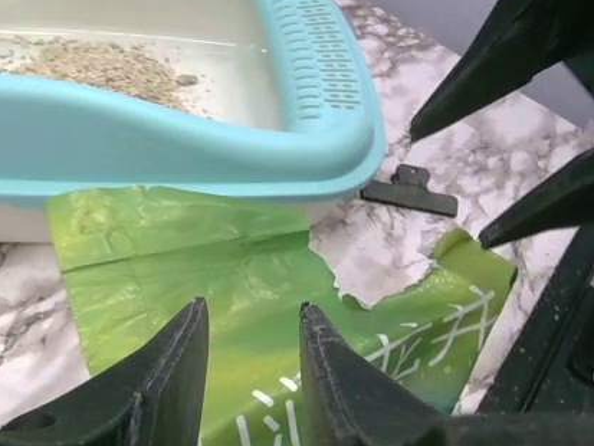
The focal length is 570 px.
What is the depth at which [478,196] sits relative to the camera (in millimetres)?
607

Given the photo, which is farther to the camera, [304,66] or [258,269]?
[304,66]

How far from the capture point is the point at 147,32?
2.071 ft

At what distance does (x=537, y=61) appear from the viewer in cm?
24.8

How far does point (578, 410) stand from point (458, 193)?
9.40 inches

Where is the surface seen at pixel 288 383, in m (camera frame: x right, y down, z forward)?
(-0.004, 0.065, 0.224)

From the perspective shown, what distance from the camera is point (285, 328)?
9.75 inches

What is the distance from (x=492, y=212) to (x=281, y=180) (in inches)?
10.85

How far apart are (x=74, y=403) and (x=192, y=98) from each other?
1.784 feet

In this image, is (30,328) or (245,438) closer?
(245,438)

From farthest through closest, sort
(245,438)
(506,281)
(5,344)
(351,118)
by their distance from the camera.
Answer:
(351,118) → (5,344) → (506,281) → (245,438)

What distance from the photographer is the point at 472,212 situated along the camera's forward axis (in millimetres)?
589

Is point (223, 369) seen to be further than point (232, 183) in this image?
No

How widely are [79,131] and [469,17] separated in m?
0.602

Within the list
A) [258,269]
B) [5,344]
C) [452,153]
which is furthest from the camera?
[452,153]

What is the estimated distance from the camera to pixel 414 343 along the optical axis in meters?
0.260

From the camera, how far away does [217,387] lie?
0.712 ft

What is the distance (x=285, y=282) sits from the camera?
0.880 ft

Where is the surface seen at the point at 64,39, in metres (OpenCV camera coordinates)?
(-0.252, -0.198, 0.607)

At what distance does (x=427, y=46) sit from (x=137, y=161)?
0.509m

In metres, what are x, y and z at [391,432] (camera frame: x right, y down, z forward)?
(0.012, 0.027, 0.071)

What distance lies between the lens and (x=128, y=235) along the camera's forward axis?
0.815 feet

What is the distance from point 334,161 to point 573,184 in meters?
0.243
